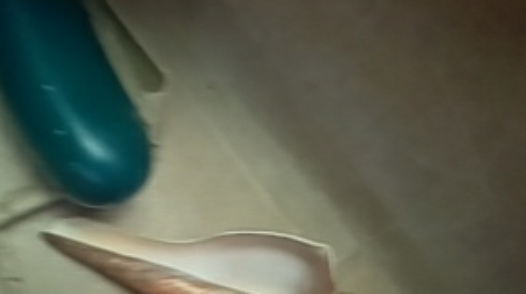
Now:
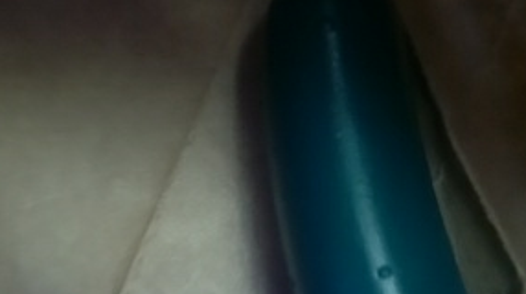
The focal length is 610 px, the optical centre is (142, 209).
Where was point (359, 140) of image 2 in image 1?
[23, 10]
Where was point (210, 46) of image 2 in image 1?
out of view
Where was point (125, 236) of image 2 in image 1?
out of view
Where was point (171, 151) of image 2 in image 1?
out of view
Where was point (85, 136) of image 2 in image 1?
out of view
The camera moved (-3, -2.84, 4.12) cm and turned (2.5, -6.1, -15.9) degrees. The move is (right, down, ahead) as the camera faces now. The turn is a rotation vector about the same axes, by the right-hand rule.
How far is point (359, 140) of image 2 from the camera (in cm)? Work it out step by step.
Same point in image 1: (23, 10)
Lens distortion: small
Without the rotation = (23, 10) rotated by (-2.5, 6.1, 15.9) degrees = (143, 25)
Disparity in x = 143 − 359 = -216 px
Pixels from centre = 143 − 142 = 1 px
Depth = (focal length × move right − pixels from centre × move ahead) ÷ disparity = (610 × (-3) − 1 × 4.12) ÷ (-216) = (-1830 − 4.12) ÷ (-216) = -1834.12 ÷ (-216) = 8.5 cm
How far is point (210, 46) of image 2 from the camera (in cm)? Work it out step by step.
Same point in image 1: out of view, so can't triangulate
Depth ≈ 10.6 cm
